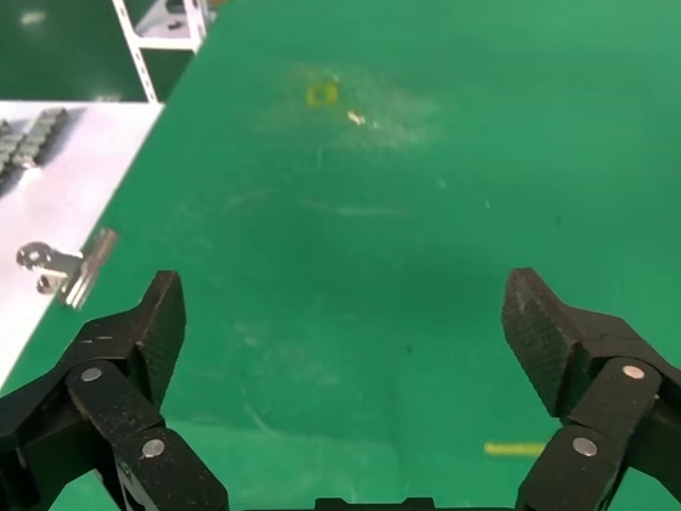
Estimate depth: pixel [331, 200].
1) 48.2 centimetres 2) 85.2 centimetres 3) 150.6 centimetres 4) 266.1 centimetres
1) 48.2 centimetres
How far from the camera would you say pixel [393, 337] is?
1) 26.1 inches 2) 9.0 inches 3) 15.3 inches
3) 15.3 inches
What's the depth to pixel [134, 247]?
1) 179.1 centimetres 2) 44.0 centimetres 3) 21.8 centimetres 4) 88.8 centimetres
2) 44.0 centimetres
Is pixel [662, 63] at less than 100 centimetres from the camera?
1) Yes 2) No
1) Yes
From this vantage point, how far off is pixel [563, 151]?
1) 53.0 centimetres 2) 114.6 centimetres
1) 53.0 centimetres
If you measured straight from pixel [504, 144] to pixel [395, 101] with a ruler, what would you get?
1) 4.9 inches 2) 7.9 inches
1) 4.9 inches
